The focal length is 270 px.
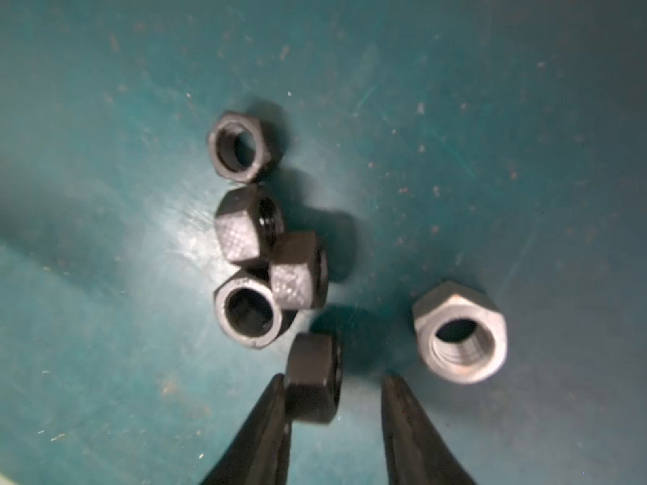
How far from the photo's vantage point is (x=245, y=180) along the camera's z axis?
0.270ft

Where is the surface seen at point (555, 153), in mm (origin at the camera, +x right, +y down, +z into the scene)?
(62, -22, 71)

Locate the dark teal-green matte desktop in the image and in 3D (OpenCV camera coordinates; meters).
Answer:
(102,125), at (-0.076, -0.038, 0.095)

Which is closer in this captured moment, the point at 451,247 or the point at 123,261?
the point at 451,247

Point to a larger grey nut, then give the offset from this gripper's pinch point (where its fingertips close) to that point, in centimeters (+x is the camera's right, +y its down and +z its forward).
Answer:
[459,332], offset (4.1, -2.2, -1.0)

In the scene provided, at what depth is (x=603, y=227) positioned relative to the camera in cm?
7.2

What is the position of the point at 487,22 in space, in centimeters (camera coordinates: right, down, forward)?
(4.2, -5.2, 6.7)

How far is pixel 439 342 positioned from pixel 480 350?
11mm

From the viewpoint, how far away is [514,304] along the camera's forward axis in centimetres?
8.1

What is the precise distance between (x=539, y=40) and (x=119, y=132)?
12.8cm

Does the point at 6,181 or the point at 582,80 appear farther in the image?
the point at 6,181

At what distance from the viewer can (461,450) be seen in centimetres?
9.6

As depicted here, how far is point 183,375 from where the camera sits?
0.114m

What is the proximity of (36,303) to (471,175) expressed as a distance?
17.8 centimetres

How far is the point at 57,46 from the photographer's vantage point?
0.301ft

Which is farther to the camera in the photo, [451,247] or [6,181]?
[6,181]

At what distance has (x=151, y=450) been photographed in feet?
0.423

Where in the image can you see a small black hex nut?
(312, 378)

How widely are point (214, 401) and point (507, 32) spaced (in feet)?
0.494

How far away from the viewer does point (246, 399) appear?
110 millimetres
